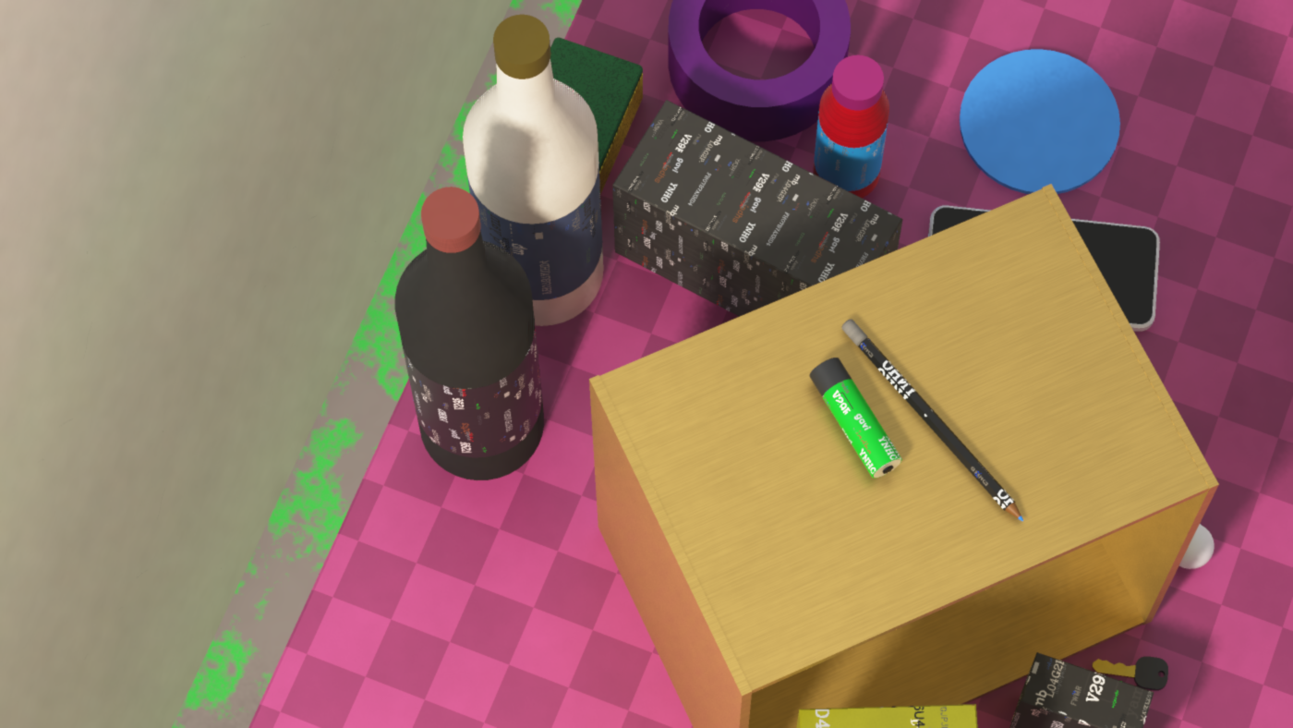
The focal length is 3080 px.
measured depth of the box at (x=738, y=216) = 6.0 feet
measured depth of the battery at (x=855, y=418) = 5.2 feet
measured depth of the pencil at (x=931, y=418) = 5.3 feet
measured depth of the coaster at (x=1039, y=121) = 6.4 feet
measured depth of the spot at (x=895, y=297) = 5.4 feet
